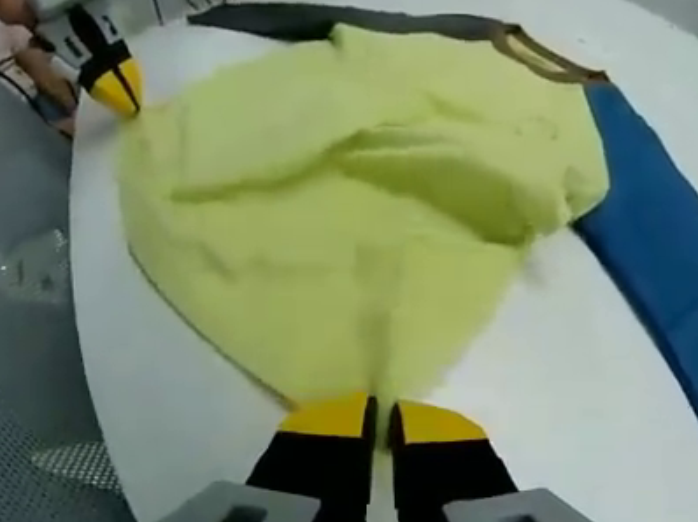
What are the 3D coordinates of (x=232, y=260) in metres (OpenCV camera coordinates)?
(-0.060, 0.000, 0.185)

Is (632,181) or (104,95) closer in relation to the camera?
(632,181)

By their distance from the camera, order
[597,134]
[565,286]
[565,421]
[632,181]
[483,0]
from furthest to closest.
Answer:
[483,0]
[597,134]
[632,181]
[565,286]
[565,421]

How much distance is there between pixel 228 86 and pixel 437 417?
0.307 meters

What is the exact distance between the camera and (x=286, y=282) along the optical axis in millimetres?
178

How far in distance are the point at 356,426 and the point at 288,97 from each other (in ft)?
0.835

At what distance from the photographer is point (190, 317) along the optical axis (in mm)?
171

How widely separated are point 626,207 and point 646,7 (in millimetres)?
2624

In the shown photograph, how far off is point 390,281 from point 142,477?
150 millimetres

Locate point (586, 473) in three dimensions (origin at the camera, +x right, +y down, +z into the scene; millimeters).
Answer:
(97, 93, 114)

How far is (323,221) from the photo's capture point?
0.198 meters

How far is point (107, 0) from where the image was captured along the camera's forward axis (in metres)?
0.224

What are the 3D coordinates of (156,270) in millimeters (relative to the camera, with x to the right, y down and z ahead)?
(-107, 7, 188)

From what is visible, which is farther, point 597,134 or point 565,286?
point 597,134

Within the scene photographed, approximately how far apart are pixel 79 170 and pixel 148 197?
11.4 centimetres

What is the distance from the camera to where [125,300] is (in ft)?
0.590

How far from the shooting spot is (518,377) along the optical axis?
144 millimetres

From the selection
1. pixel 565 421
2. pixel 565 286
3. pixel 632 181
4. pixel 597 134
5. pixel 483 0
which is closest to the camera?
pixel 565 421

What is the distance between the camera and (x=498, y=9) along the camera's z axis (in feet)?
1.350

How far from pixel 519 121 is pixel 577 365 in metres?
0.178

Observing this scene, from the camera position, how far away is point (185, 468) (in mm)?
130

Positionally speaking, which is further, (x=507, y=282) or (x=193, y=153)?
(x=193, y=153)

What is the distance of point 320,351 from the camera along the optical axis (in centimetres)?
15.6
